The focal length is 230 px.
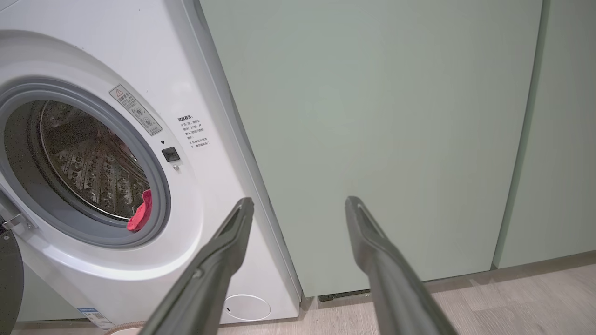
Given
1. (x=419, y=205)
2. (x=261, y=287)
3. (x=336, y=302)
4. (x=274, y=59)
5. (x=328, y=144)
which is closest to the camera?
(x=274, y=59)

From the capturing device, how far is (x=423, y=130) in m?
0.35

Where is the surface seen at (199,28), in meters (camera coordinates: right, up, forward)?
(-0.133, 0.211, 0.295)

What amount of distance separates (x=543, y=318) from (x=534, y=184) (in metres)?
0.33

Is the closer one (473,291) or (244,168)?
(244,168)

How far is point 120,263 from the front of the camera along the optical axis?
533mm

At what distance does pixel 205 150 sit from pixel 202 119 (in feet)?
0.16

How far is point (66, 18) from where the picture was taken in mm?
274

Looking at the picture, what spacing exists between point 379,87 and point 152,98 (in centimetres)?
32.5

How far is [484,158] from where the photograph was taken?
0.38m

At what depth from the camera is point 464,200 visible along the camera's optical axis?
0.42 meters

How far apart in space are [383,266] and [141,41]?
38.4 cm

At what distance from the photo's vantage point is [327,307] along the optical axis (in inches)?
24.59

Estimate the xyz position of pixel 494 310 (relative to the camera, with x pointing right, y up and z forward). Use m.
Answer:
(0.456, -0.287, 0.513)

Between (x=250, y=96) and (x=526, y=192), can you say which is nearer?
(x=250, y=96)

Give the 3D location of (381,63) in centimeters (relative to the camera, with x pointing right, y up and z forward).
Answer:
(11.2, 17.1, 30.9)

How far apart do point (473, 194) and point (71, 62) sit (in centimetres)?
68.9

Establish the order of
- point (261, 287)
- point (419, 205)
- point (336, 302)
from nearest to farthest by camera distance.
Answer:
point (419, 205) → point (261, 287) → point (336, 302)

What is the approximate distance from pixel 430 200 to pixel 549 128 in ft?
0.70

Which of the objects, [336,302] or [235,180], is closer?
[235,180]

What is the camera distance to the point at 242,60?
1.015 ft

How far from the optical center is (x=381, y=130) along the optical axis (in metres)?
0.35

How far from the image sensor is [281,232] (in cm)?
47.5
